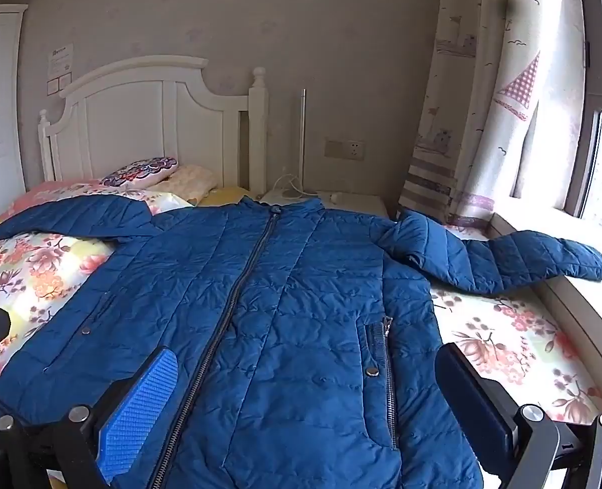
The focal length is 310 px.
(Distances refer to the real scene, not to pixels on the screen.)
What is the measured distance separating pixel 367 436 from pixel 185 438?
147mm

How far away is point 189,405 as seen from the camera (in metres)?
0.229

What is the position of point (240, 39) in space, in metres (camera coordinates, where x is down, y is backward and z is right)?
(-0.928, -1.156, -0.275)

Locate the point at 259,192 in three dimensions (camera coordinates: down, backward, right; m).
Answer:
(-0.239, -1.401, -0.190)

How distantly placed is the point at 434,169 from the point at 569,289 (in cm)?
71.5

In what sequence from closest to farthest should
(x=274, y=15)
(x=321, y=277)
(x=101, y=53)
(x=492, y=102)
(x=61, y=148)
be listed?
(x=321, y=277) < (x=492, y=102) < (x=274, y=15) < (x=101, y=53) < (x=61, y=148)

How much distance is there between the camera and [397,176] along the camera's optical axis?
133.4cm

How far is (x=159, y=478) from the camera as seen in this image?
0.529 ft

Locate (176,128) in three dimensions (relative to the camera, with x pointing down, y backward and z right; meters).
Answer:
(-0.567, -1.330, -0.601)

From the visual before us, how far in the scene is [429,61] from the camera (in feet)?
3.540

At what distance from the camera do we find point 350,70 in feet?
3.813

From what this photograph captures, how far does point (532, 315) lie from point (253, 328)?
43.0cm

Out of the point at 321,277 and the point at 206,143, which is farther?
the point at 206,143

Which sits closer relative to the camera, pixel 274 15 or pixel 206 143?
pixel 274 15

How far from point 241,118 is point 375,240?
1.008 m

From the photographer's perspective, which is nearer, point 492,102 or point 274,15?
point 492,102

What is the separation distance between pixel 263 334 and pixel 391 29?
4.335 feet

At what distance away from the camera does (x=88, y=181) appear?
4.505 ft

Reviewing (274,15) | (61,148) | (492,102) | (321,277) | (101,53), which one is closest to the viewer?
(321,277)

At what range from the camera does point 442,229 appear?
567mm

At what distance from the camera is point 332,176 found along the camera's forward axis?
54.06 inches

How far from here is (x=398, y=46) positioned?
1077mm

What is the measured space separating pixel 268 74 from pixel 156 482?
1404 millimetres
